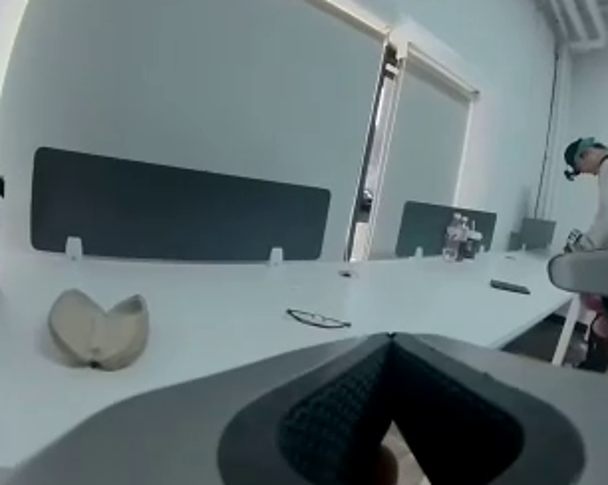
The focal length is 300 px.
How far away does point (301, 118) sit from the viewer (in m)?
1.081

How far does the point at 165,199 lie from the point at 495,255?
1.660 meters

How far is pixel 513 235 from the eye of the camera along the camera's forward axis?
73.46 inches

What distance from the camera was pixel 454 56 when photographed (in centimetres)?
122.1

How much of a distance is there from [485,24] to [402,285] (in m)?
1.688

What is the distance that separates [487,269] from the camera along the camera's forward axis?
3.992 feet

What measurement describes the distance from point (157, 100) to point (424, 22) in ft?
3.855

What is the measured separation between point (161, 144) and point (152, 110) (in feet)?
0.344

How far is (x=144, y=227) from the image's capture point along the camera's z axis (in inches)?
30.39

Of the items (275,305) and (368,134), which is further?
(368,134)

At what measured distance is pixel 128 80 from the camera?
79.9 centimetres

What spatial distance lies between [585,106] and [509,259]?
6.814 ft

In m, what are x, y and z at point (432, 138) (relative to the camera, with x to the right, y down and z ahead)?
(0.687, -0.573, 1.473)

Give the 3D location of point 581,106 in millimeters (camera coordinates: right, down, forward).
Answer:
(2634, -1286, 1895)

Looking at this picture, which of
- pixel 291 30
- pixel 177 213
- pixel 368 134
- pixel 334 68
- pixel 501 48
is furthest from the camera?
pixel 501 48

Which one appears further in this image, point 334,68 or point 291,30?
point 334,68

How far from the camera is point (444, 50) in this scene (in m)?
1.192

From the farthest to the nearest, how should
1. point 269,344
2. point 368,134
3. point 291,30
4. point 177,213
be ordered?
point 368,134
point 291,30
point 177,213
point 269,344

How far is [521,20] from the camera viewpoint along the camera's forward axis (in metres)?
1.465

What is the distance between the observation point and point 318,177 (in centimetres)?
118.2

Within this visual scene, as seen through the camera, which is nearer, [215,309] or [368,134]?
[215,309]

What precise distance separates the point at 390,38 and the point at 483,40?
72.4cm

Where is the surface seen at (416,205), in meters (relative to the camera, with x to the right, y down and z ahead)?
(0.455, -0.146, 1.167)
